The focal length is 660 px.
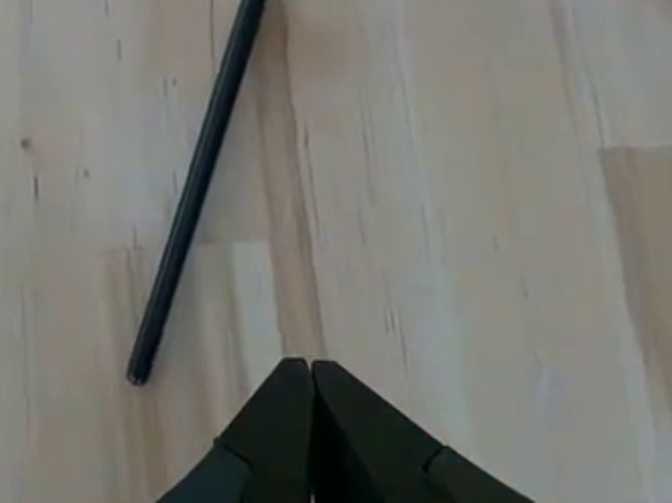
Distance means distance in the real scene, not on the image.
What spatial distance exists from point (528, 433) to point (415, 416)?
0.029 meters

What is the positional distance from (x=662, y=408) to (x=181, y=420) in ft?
0.403

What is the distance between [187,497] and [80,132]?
0.123 m

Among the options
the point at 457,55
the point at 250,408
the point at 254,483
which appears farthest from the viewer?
the point at 457,55

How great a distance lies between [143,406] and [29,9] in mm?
106

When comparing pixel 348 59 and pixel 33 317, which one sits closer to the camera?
pixel 33 317

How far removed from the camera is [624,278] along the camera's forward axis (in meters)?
0.184

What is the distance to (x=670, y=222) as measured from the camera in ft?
0.630

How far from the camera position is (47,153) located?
15.6cm

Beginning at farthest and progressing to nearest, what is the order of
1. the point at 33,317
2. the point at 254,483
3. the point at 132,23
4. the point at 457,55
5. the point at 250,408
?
the point at 457,55
the point at 132,23
the point at 33,317
the point at 250,408
the point at 254,483

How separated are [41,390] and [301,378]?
0.255 feet

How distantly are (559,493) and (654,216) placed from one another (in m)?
0.080

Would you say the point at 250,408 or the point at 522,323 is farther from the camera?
the point at 522,323

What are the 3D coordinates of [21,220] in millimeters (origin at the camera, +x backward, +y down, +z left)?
(-150, -8, 76)

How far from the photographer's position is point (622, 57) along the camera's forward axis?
202 mm

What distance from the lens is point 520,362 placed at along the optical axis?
171 mm

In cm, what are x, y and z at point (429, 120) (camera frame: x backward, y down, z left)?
(-18.2, -3.5, -2.4)

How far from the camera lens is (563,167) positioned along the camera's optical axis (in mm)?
188

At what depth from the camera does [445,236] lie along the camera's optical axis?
0.574ft

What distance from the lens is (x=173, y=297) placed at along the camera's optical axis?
154 millimetres

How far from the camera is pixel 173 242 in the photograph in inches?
6.09

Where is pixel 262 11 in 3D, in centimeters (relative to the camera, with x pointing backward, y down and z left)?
(-17.5, -6.4, 2.0)
